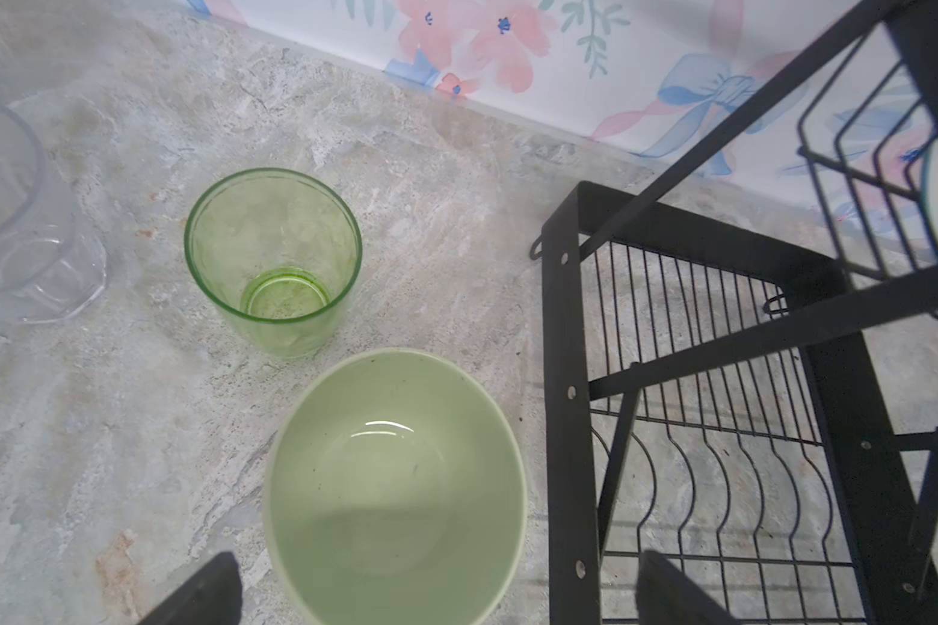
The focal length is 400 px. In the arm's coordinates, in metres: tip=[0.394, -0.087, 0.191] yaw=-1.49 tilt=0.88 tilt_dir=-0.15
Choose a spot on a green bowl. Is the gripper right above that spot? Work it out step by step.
Green bowl: at (398, 502)
Going straight down, the gripper lands at: (359, 538)
Gap right in the image ≈ 0.018 m
Gap up in the image ≈ 0.019 m
Image right, in the arm's axes = (cos(yaw), sin(yaw)) = (cos(-1.49), sin(-1.49)) = (0.081, -0.997)
Image up, in the arm's axes = (-sin(yaw), cos(yaw)) = (0.997, 0.081)
Move = gap right · image right + gap up · image up = 0.018 · (0.081, -0.997) + 0.019 · (0.997, 0.081) = (0.020, -0.016) m
Goal = tip + move = (0.394, -0.087) + (0.020, -0.016) = (0.414, -0.103) m
Distance to move = √(0.020² + (-0.016)²) = 0.026 m
Lined up (within 0.02 m)? 0.026 ≥ 0.02, so no
